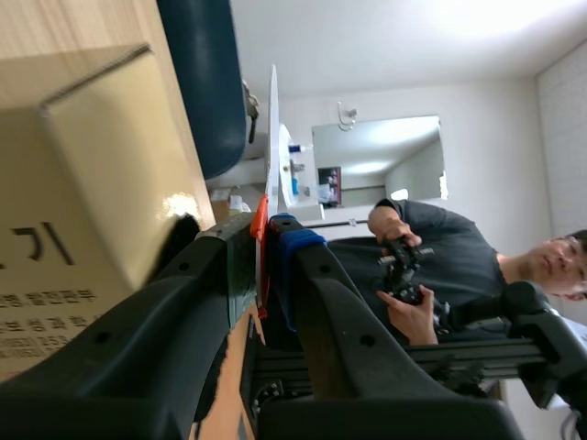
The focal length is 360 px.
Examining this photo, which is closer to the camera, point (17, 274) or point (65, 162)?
point (65, 162)

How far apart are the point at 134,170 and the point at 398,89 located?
2533mm

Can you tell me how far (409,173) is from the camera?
275.4 cm

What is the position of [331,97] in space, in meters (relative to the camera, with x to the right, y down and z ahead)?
(0.223, -0.826, 2.461)

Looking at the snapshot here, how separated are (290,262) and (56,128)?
0.083 metres

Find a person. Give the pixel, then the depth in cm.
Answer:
(431,266), 102.3 cm

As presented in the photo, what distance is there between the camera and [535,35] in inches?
73.52

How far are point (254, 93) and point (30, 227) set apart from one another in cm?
239.0

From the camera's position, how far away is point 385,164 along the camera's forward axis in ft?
9.203

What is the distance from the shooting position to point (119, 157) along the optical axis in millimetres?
142

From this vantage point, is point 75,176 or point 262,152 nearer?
point 75,176

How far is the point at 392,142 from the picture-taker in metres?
2.587

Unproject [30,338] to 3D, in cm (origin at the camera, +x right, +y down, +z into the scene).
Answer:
(-12.2, 5.5, 16.0)

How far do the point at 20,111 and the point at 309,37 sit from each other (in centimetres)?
191.3

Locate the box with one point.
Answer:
[74,175]

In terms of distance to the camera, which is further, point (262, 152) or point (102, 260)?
point (262, 152)

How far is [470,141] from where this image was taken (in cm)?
237.8

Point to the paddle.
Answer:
(273, 137)

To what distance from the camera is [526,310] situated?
0.827m

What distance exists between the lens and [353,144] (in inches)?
102.33
